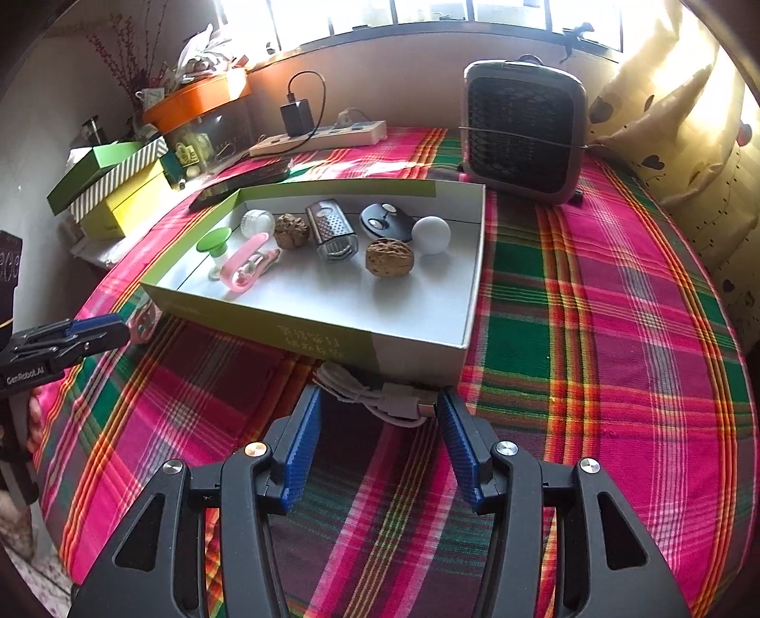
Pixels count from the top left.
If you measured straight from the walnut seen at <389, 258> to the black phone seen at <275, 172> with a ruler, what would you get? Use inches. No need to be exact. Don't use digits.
eleven inches

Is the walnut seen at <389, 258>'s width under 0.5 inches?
no

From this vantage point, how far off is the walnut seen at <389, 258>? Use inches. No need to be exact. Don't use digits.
seven inches

